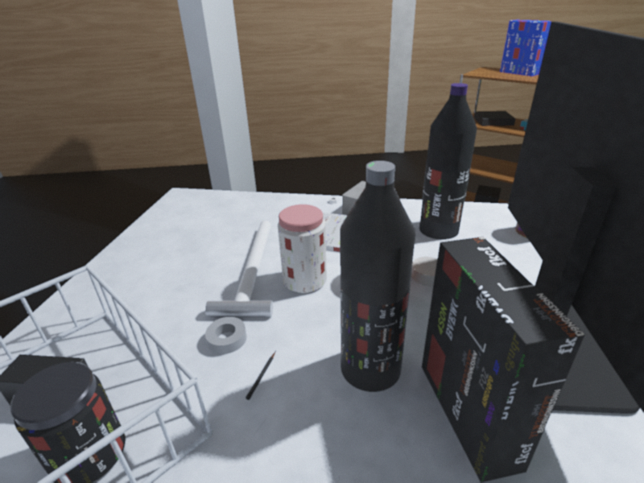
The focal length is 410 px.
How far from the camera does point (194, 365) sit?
2.011 ft

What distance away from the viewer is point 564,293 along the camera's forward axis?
0.532 m

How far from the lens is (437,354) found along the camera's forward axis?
0.533 metres

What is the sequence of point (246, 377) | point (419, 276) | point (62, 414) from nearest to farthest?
point (62, 414), point (246, 377), point (419, 276)

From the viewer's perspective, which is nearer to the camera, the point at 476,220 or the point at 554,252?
the point at 554,252

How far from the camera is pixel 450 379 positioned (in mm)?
503

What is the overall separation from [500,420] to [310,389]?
25.8 cm

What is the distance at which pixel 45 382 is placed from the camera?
442 mm

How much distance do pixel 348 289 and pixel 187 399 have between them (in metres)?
0.255

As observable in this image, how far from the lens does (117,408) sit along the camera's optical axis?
55.4 centimetres

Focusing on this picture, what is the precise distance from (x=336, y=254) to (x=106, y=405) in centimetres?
50.0

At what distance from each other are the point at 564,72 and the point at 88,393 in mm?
717

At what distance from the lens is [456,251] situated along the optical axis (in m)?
0.465

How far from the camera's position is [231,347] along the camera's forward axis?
2.058 ft

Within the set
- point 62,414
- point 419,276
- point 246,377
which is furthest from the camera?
point 419,276

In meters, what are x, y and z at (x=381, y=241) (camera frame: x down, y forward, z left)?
(0.000, 0.441, -0.063)

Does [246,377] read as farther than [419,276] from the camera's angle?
No

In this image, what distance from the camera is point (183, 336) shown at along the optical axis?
66.6cm

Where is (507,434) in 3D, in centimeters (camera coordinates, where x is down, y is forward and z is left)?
(19.4, 41.4, -18.7)

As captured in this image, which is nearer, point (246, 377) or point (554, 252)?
point (554, 252)

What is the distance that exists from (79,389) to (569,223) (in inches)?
23.18

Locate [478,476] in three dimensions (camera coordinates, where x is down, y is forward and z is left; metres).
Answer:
(0.264, 0.461, -0.176)

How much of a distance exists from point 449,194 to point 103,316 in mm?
684
